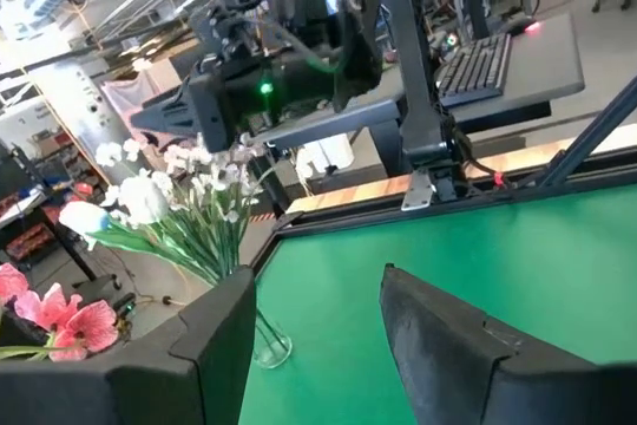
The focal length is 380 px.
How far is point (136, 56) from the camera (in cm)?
534.3
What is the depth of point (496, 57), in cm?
93.0
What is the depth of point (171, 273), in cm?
305.6
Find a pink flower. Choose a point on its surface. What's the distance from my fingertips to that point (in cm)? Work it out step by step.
Where the fingertips would meet: pixel (320, 282), depth ≈ 11.0 cm
Pink flower: pixel (50, 312), depth ≈ 18.7 cm
Ahead = object depth − fingertip depth = 18.7 − 11.0 = 7.7 cm
Right of the fingertips ≈ -12.6 cm
Down from the fingertips ≈ 2.9 cm
Distance = √(ahead² + right² + down²) = √(7.7² + (-12.6)² + 2.9²) = 15.0 cm
